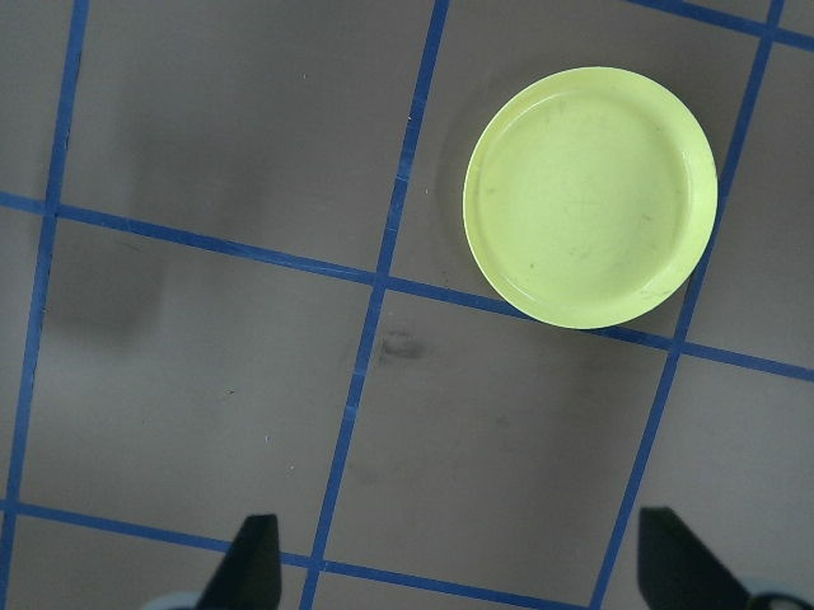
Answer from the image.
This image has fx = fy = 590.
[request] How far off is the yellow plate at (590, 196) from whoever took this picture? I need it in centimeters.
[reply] 43.8 cm
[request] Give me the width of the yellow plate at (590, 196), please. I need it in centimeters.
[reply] 18.5 cm
